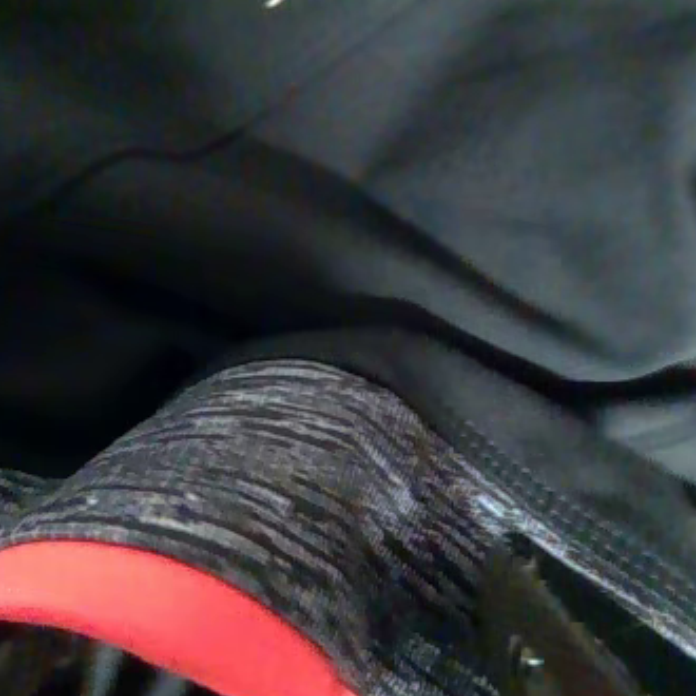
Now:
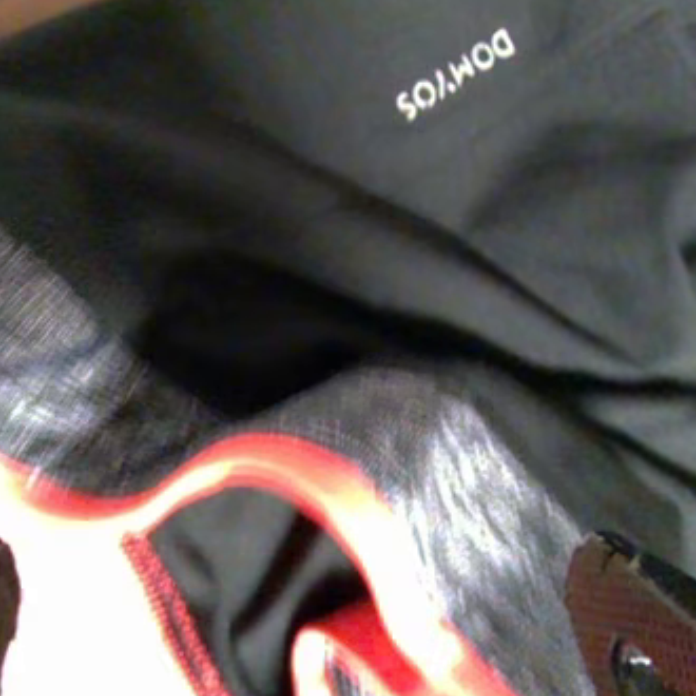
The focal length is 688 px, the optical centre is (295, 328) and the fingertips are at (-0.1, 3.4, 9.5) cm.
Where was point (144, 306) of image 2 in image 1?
out of view
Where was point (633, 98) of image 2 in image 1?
out of view
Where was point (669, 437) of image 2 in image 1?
[673, 448]
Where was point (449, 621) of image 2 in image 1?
out of view
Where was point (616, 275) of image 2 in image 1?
[594, 231]
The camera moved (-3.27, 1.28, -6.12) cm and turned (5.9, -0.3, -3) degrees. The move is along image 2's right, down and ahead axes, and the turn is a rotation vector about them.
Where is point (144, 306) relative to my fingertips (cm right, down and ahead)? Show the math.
Match in image 1: out of view, so can't triangulate
Depth ≈ 17.1 cm
Right of the camera = (x - centre x) × depth / focal length = (144 - 295) × 17.1 / 688 = -3.8 cm
Down from the camera = (y - centre y) × depth / focal length = (306 - 328) × 17.1 / 688 = -0.5 cm
From the fingertips = (right, down, depth) - fingertips = (-3.8, -0.5, 17.1) - (-0.1, 3.4, 9.5) = (-3.7, -3.9, 7.6) cm
Between the fingers? no
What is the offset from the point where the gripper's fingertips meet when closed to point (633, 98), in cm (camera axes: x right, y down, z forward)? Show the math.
Match in image 1: out of view, so can't triangulate
Depth ≈ 20.3 cm
Right of the camera ≈ 10.1 cm
Down from the camera ≈ -6.9 cm
From the fingertips = (right, down, depth) - fingertips = (10.1, -6.9, 20.3) - (-0.1, 3.4, 9.5) = (10.2, -10.3, 10.8) cm
Between the fingers? no
